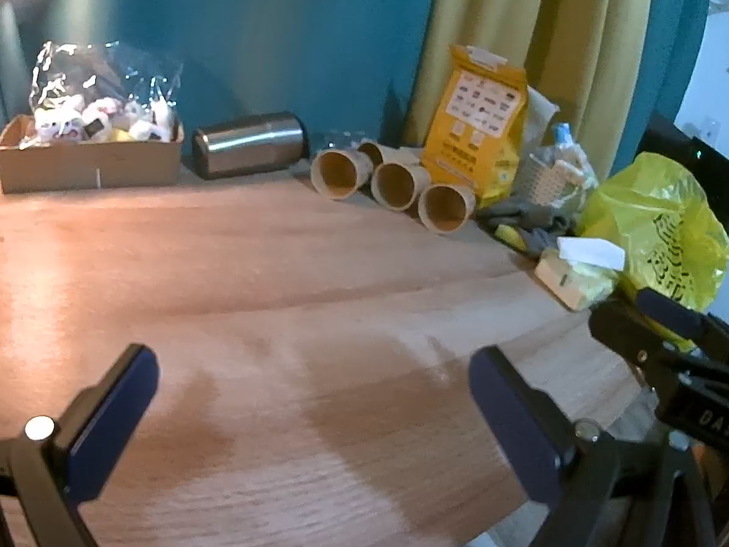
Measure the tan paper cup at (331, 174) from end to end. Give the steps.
True size ≈ 8.7 cm
Endpoints: (310, 173), (370, 176)
Size in pixels = √((370 − 310)² + (176 − 173)²) = 60 px
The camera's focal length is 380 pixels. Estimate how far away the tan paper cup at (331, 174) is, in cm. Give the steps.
Distance = focal length × true size ÷ size in pixels = 380 × 8.7 ÷ 60 = 55.1 cm
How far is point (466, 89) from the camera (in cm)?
54.4
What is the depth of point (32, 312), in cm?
25.1
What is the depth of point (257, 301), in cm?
33.3
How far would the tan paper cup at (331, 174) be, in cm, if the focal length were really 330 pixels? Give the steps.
Distance = focal length × true size ÷ size in pixels = 330 × 8.7 ÷ 60 = 47.8 cm
